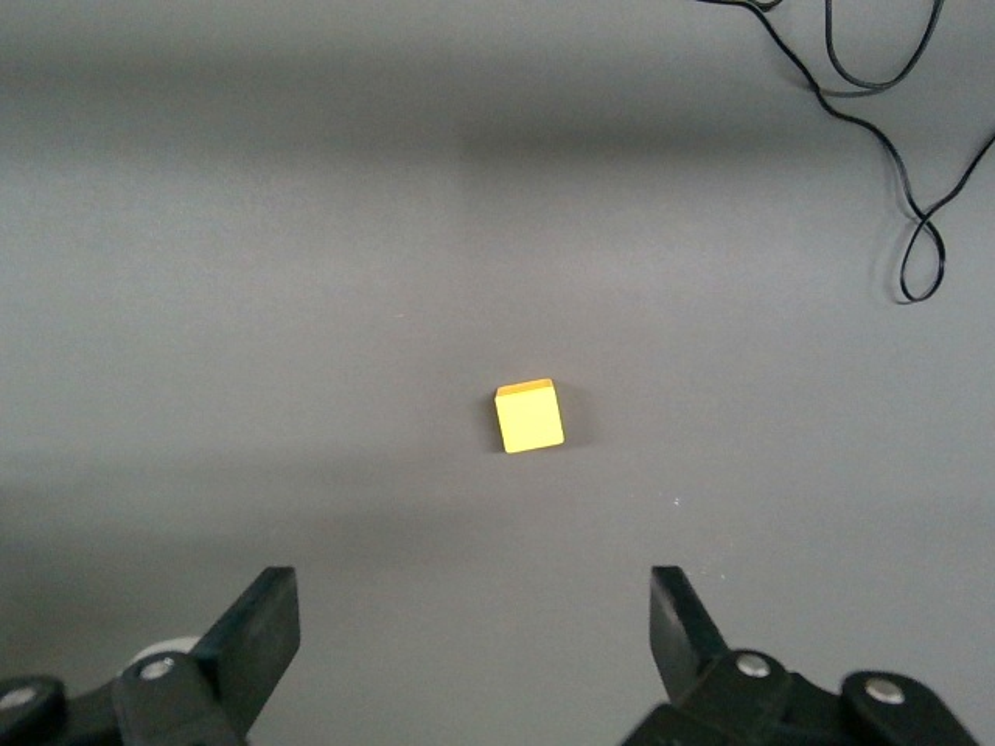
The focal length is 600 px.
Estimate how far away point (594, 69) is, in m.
0.519
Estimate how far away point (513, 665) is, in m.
0.593
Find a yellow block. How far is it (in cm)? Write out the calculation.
Location: (526, 404)
Edges: (499, 421), (558, 410)
Size in the image = √((558 − 499)² + (421 − 410)²) = 60 px
Physical size ≈ 5.1 cm
Distance = focal length × physical size ÷ size in the image = 600 × 5.1 ÷ 60 = 51.0 cm
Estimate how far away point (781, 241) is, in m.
0.533
